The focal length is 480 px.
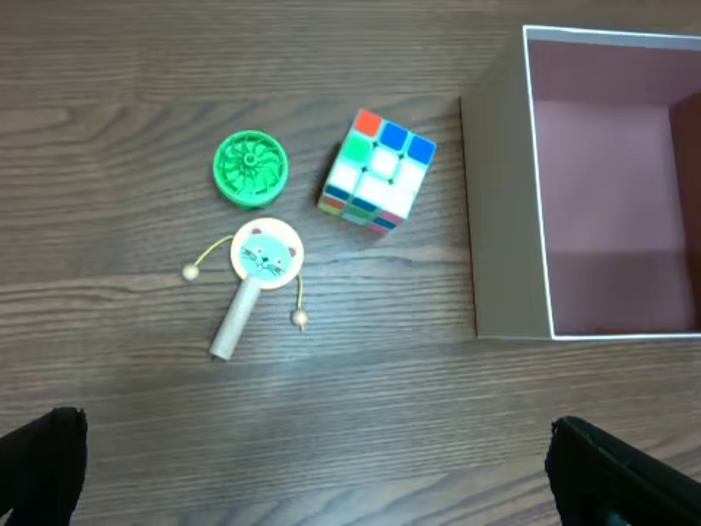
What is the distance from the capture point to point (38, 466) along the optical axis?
0.08 meters

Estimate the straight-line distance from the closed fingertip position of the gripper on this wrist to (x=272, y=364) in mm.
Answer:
239

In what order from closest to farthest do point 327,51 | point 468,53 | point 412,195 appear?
point 412,195 < point 327,51 < point 468,53

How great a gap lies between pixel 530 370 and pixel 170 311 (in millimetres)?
267

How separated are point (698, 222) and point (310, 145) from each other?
31.6 centimetres

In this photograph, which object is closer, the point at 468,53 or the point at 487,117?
the point at 487,117

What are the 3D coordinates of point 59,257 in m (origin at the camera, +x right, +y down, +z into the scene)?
(-0.198, -0.004, 0.308)

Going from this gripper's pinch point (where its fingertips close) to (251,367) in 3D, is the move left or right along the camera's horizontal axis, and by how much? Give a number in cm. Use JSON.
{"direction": "left", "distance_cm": 6.1}

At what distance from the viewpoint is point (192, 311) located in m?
0.32

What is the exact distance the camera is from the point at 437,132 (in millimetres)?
378

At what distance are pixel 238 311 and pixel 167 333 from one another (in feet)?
0.17

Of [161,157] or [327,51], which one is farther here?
[327,51]

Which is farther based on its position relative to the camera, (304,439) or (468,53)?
(468,53)

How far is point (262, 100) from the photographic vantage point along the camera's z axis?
353 millimetres

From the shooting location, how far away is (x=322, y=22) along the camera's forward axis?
0.37 m

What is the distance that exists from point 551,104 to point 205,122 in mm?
279

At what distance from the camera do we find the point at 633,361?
0.38 metres

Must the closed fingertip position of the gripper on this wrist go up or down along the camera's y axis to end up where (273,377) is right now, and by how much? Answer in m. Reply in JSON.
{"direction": "down", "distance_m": 0.045}

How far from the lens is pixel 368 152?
0.995ft

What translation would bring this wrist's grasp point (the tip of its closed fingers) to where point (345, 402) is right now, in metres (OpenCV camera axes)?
(0.003, 0.064, 0.238)

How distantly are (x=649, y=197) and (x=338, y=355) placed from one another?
0.29m

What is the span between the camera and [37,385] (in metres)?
0.29

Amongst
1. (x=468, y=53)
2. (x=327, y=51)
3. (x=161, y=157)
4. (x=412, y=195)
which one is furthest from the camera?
(x=468, y=53)

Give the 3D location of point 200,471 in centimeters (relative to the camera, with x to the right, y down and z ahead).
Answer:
(-10.0, 13.8, 30.7)

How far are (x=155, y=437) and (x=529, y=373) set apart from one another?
0.889ft

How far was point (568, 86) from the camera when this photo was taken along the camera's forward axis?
1.245 feet

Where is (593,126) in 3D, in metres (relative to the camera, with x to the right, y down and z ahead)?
(0.201, -0.114, 0.406)
